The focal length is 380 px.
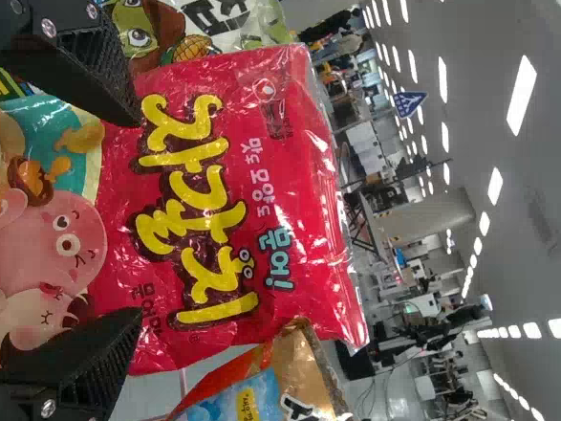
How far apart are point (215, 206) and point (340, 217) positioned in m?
0.071

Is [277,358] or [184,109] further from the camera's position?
[184,109]

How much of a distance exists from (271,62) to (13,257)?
6.54 inches

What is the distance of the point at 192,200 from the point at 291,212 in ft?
0.163

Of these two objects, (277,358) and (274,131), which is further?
(274,131)

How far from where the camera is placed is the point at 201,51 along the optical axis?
0.798 ft

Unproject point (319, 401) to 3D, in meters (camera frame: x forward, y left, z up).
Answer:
(0.155, -0.016, -0.080)

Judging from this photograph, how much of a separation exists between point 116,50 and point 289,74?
10.3cm

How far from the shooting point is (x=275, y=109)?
0.206 metres

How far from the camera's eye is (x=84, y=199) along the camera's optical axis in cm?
18.4

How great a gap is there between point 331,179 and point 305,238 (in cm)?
4.0

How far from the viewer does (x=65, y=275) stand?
6.91 inches

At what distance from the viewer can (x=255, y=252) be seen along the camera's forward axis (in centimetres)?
18.8

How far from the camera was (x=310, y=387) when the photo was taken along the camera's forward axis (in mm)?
158

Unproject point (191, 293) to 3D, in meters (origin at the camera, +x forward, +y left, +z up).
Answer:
(0.188, 0.044, -0.041)

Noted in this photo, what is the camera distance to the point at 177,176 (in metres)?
0.188

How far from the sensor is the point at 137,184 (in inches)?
7.37

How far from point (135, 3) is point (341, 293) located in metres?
0.222

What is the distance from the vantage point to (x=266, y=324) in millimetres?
185

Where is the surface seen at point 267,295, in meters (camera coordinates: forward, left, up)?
(0.186, 0.007, -0.042)
